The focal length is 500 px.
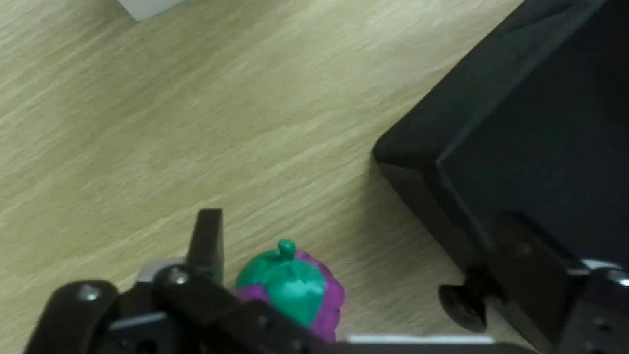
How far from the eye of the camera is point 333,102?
23.0 centimetres

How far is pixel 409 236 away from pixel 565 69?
0.107 m

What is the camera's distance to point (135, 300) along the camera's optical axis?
111mm

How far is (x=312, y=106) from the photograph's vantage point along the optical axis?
228mm

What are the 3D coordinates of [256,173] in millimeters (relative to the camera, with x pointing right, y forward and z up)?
(-27, 228, 2)

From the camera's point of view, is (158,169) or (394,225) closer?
(158,169)

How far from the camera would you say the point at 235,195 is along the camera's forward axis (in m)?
0.227

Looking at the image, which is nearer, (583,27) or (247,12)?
(247,12)

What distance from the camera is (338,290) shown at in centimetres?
21.3

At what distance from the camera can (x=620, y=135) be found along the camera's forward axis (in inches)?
10.12

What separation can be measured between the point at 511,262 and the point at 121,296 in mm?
112

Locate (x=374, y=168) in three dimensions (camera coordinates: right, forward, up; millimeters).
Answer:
(28, 238, 4)

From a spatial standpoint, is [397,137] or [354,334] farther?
[354,334]

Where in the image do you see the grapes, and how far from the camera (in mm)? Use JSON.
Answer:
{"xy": [290, 282], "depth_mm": 201}

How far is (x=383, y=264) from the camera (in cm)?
24.6

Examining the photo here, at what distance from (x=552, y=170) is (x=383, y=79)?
0.094 meters

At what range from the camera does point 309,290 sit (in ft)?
0.660

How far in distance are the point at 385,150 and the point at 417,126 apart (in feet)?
0.058
